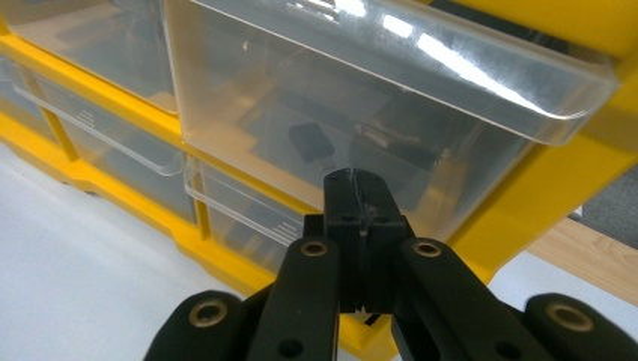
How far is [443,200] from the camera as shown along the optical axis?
0.292 feet

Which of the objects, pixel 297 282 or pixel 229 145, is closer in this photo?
pixel 297 282

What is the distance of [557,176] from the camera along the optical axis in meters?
0.080

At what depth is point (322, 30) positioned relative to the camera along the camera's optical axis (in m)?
0.067

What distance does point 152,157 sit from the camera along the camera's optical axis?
0.546 ft

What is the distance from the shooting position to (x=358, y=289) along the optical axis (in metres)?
0.081

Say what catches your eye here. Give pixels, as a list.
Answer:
- clear drawer (361, 97)

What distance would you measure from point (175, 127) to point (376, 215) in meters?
0.111

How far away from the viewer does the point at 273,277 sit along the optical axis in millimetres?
207

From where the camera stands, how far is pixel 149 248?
23.3cm

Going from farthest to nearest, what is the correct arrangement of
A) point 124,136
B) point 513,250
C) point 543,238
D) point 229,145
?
point 543,238 > point 124,136 > point 229,145 > point 513,250

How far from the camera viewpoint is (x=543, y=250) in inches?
12.55

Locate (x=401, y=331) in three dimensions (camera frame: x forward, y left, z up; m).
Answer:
(0.072, -0.018, -0.034)

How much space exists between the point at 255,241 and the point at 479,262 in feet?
0.396

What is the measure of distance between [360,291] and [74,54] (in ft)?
0.578

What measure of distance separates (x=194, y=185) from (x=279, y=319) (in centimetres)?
12.2

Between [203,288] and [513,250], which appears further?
[203,288]

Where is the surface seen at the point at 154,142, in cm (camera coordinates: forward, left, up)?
(16.1, 8.1, 1.9)
